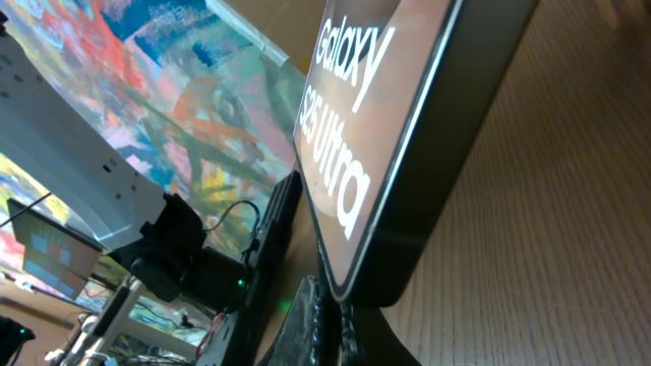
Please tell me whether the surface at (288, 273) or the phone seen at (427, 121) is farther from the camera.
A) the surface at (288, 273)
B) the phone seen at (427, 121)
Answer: A
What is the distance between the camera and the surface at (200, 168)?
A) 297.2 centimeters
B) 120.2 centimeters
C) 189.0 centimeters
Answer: B
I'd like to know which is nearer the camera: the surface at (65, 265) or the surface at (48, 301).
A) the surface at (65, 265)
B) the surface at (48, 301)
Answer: A
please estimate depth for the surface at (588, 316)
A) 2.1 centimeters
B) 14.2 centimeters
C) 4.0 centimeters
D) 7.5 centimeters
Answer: B
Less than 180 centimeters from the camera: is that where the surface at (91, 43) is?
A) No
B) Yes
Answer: B
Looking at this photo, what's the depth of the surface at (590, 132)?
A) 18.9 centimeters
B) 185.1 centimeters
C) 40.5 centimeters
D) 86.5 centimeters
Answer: A
